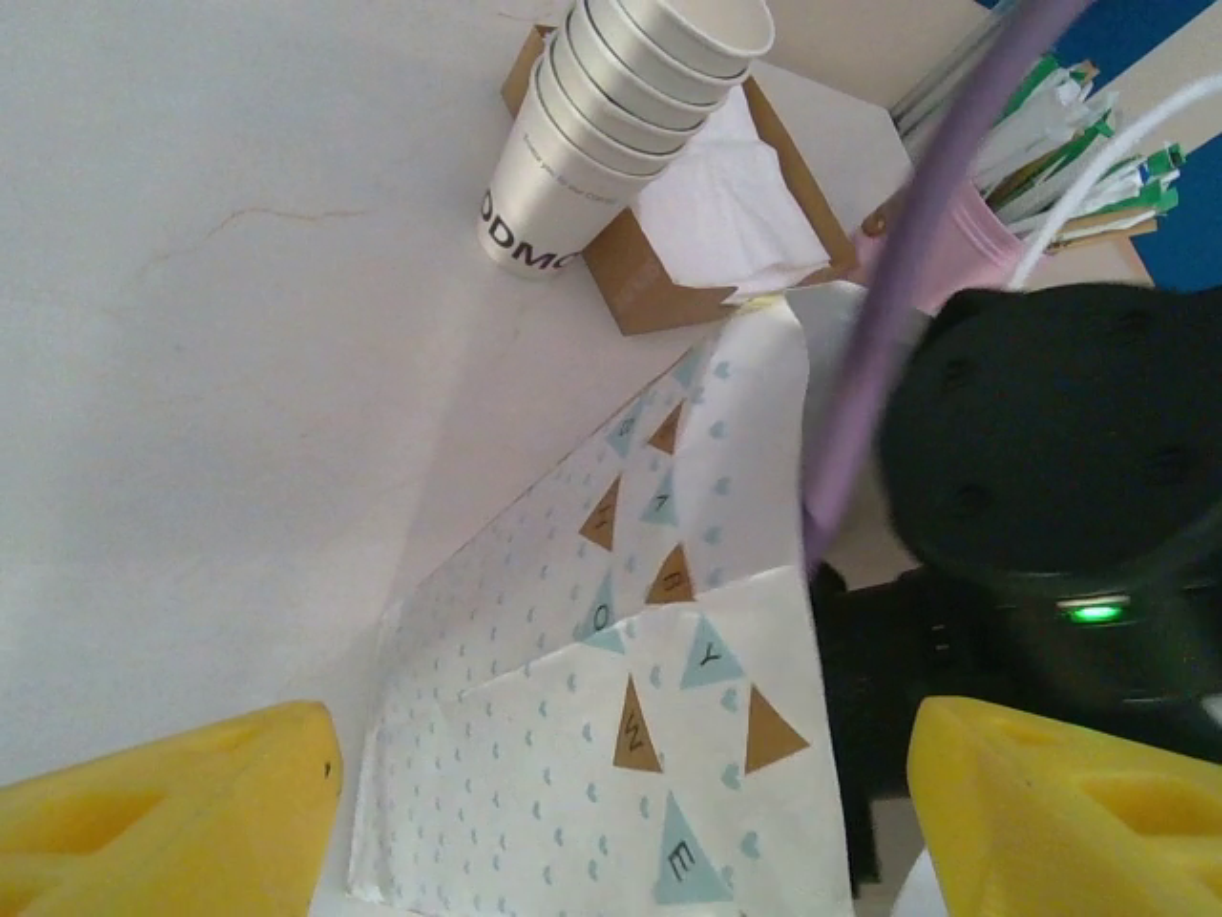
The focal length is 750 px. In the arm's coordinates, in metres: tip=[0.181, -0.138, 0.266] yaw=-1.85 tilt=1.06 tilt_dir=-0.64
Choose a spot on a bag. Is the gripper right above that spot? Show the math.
Bag: at (596, 740)
Going straight down, the gripper lands at: (277, 827)
Error right in the image ≈ 0.023 m
Error up in the image ≈ 0.008 m
Image right, in the arm's axes = (cos(yaw), sin(yaw)) = (cos(-1.85), sin(-1.85)) = (-0.276, -0.961)
Image up, in the arm's axes = (-sin(yaw), cos(yaw)) = (0.961, -0.276)
Move = error right × image right + error up × image up = 0.023 × (-0.276, -0.961) + 0.008 × (0.961, -0.276) = (0.001, -0.024) m
New position = tip + move = (0.181, -0.138) + (0.001, -0.024) = (0.182, -0.162) m
Distance to move = √(0.001² + (-0.024)²) = 0.024 m
Lined up (within 0.02 m)? 0.024 ≥ 0.02, so no
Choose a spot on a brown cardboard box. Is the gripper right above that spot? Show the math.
Brown cardboard box: at (642, 297)
Going straight down, the gripper lands at: (277, 827)
Error right in the image ≈ 0.151 m
Error up in the image ≈ 0.301 m
Image right, in the arm's axes = (cos(yaw), sin(yaw)) = (cos(-1.85), sin(-1.85)) = (-0.276, -0.961)
Image up, in the arm's axes = (-sin(yaw), cos(yaw)) = (0.961, -0.276)
Move = error right × image right + error up × image up = 0.151 × (-0.276, -0.961) + 0.301 × (0.961, -0.276) = (0.248, -0.228) m
New position = tip + move = (0.181, -0.138) + (0.248, -0.228) = (0.429, -0.366) m
Distance to move = √(0.248² + (-0.228)²) = 0.337 m
Lined up (within 0.02 m)? 0.337 ≥ 0.02, so no
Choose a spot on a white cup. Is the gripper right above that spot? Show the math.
White cup: at (548, 199)
Going straight down, the gripper lands at: (277, 827)
Error right in the image ≈ 0.067 m
Error up in the image ≈ 0.304 m
Image right, in the arm's axes = (cos(yaw), sin(yaw)) = (cos(-1.85), sin(-1.85)) = (-0.276, -0.961)
Image up, in the arm's axes = (-sin(yaw), cos(yaw)) = (0.961, -0.276)
Move = error right × image right + error up × image up = 0.067 × (-0.276, -0.961) + 0.304 × (0.961, -0.276) = (0.274, -0.148) m
New position = tip + move = (0.181, -0.138) + (0.274, -0.148) = (0.455, -0.286) m
Distance to move = √(0.274² + (-0.148)²) = 0.311 m
Lined up (within 0.02 m)? 0.311 ≥ 0.02, so no
